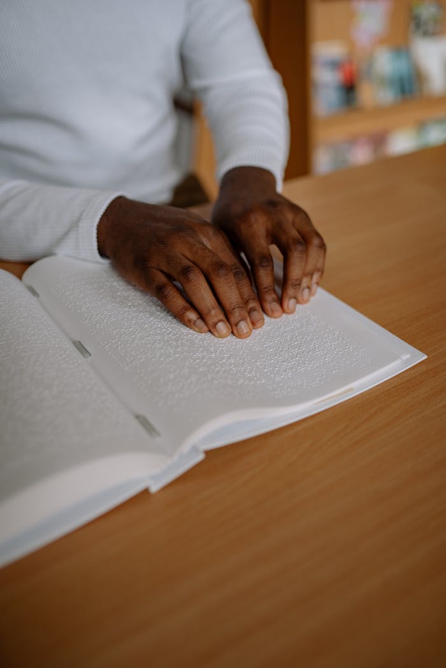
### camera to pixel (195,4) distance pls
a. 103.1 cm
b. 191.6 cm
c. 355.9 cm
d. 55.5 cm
a.

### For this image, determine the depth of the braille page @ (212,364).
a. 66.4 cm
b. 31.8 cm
a.

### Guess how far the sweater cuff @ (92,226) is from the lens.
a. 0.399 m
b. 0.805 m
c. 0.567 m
b.

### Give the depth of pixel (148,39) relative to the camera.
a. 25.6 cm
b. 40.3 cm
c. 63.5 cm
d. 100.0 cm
d.

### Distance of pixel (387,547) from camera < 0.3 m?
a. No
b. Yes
a.

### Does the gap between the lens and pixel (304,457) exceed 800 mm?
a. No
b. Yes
a.

